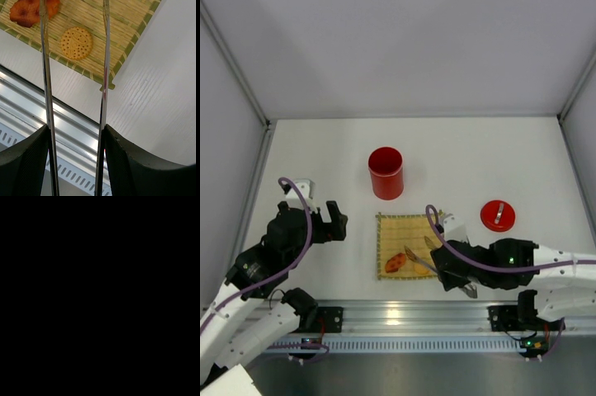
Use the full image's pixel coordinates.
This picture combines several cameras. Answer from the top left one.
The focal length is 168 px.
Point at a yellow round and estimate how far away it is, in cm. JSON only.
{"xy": [76, 42], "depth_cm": 24.7}
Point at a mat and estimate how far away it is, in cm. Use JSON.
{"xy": [131, 25], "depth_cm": 24.2}
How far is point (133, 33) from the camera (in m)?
0.243
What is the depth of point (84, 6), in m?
0.245
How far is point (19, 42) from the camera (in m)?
0.274
